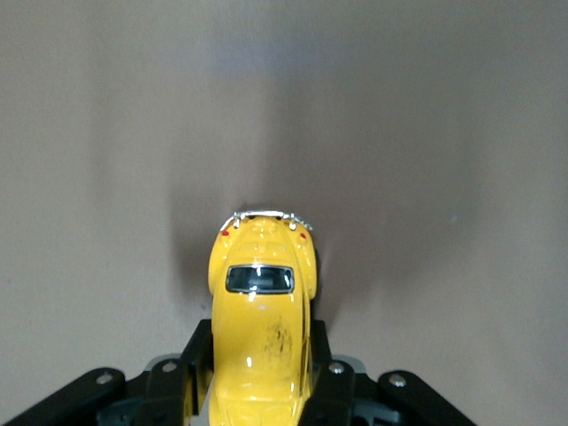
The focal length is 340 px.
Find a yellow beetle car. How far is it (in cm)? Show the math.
Position in the image: (263, 268)
Endpoints: (212, 318), (310, 318)
Apparent size = 310 - 212 = 98 px
Real size ≈ 3.9 cm
Depth = focal length * real size / apparent size = 340 * 3.9 / 98 = 13.5 cm
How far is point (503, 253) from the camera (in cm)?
16.0
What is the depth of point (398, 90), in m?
0.151
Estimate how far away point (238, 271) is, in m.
0.133
